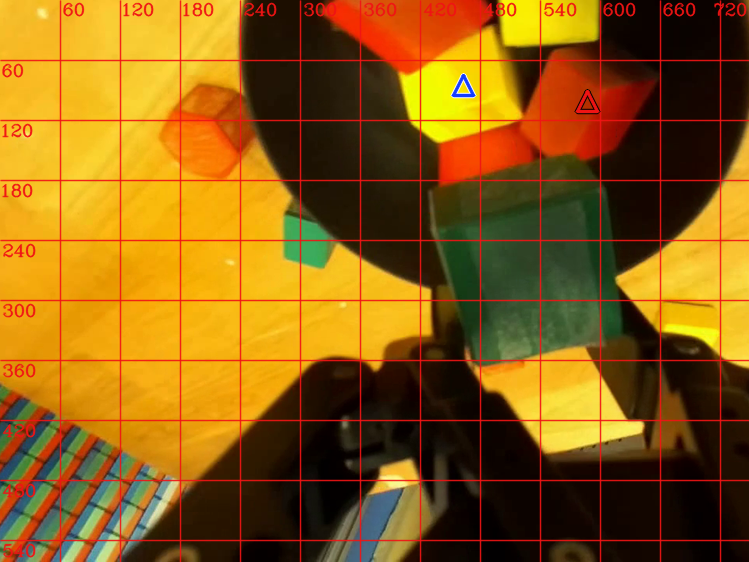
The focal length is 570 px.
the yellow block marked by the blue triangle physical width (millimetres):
42
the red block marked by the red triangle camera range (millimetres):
206
